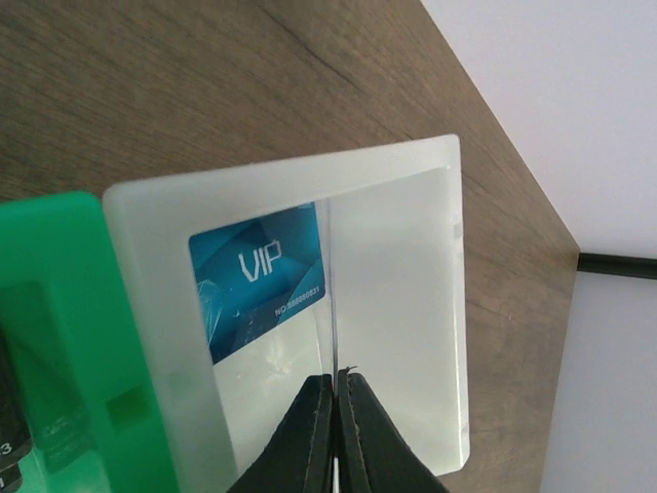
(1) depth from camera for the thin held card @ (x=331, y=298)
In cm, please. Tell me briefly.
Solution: Roughly 19.9 cm.
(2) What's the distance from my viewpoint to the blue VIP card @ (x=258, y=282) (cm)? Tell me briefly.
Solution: 15.9 cm or so.
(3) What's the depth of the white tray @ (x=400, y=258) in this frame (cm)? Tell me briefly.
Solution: Depth: 16.4 cm.
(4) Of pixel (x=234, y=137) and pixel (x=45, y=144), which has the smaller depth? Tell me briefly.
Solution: The closer one is pixel (x=45, y=144).
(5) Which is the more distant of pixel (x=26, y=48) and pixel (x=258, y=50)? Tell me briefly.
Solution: Pixel (x=258, y=50) sits farther back.
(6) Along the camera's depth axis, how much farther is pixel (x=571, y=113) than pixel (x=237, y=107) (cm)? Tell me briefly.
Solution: Estimated 17.6 cm.
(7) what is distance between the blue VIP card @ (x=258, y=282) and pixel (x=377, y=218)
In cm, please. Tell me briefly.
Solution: My estimate is 5.5 cm.
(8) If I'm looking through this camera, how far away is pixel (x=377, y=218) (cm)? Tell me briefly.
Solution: About 16.6 cm.
